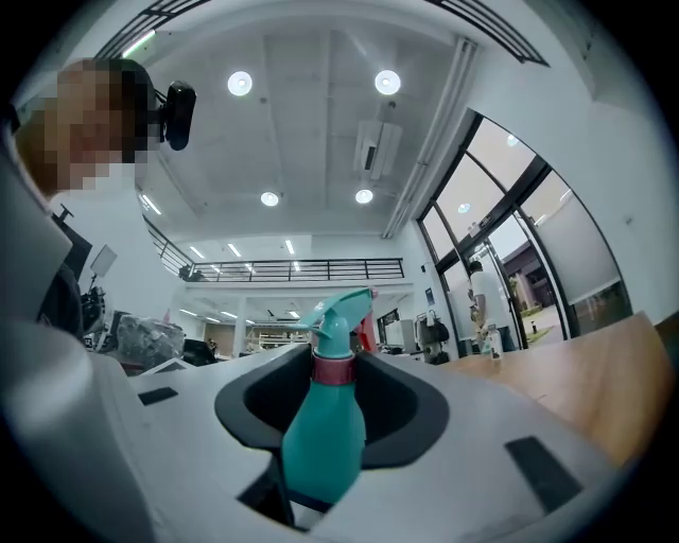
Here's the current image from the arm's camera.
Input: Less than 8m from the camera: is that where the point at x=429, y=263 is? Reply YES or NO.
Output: YES
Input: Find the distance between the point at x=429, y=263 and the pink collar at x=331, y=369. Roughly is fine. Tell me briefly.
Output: Looks like 4.3m.
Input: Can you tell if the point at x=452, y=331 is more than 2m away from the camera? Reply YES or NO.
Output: YES
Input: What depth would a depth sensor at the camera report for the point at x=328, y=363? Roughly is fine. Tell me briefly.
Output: 0.1m from the camera.
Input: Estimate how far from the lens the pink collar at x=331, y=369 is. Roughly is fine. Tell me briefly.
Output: Depth: 0.1m.
